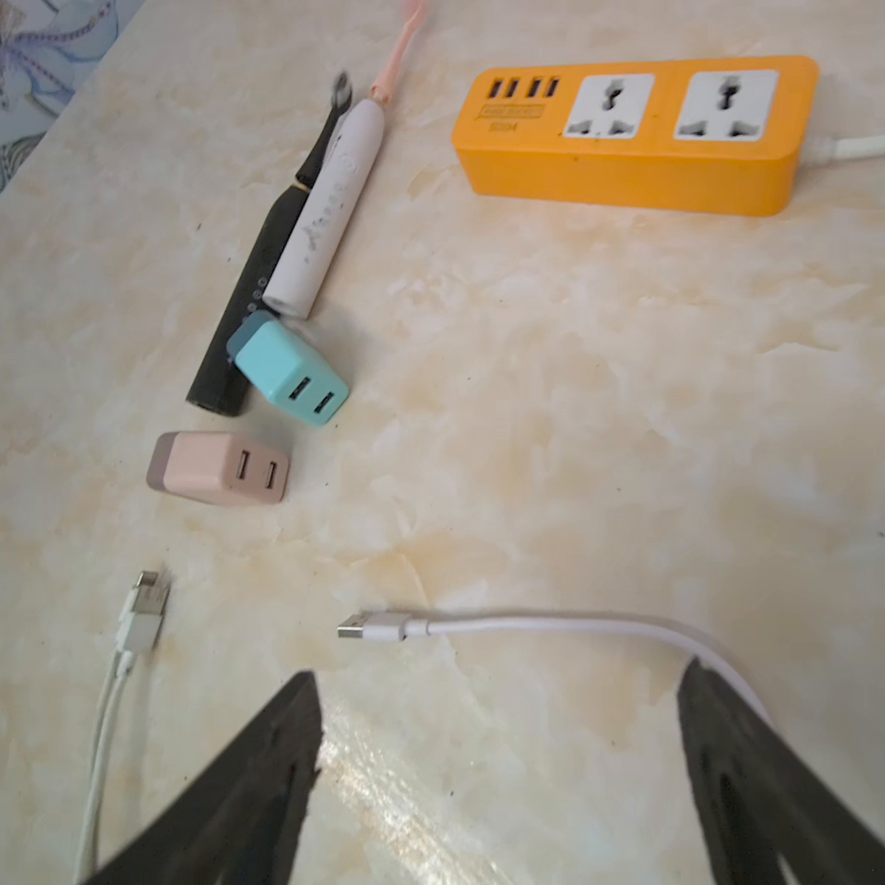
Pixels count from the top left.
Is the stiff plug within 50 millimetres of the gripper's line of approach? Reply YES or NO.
NO
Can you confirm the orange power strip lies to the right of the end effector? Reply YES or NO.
YES
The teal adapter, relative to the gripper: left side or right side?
left
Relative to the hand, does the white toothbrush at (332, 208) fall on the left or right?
left
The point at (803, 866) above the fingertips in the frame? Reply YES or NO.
NO
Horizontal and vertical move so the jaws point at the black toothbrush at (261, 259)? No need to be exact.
left by 141 millimetres, up by 40 millimetres
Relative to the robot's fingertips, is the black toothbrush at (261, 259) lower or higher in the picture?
higher
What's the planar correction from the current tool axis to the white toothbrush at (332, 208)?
left by 101 millimetres, up by 65 millimetres
